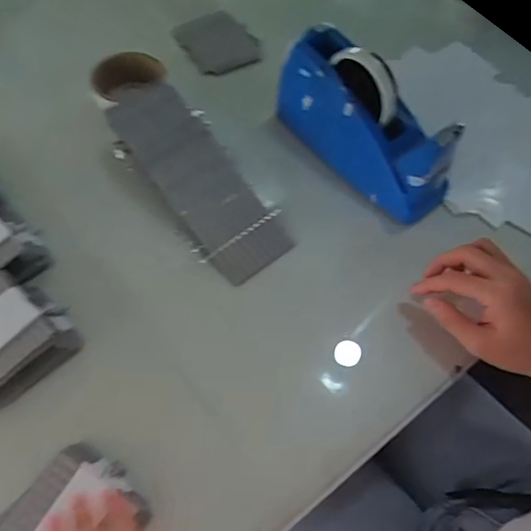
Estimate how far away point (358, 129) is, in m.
0.478
